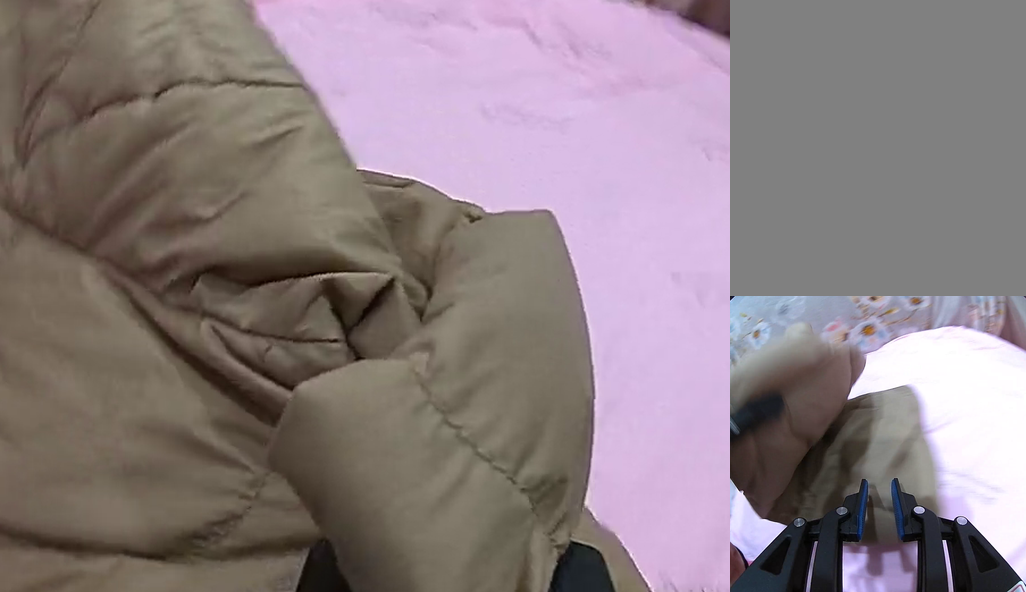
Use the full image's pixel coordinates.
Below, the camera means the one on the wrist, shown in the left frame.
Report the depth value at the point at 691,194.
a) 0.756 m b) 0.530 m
b)
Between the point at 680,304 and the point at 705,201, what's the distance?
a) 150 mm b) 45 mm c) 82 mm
a)
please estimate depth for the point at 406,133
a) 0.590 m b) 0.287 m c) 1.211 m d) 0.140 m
a)
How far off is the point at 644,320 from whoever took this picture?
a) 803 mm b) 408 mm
b)
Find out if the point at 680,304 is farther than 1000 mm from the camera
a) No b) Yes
a)
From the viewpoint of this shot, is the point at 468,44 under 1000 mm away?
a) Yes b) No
a)
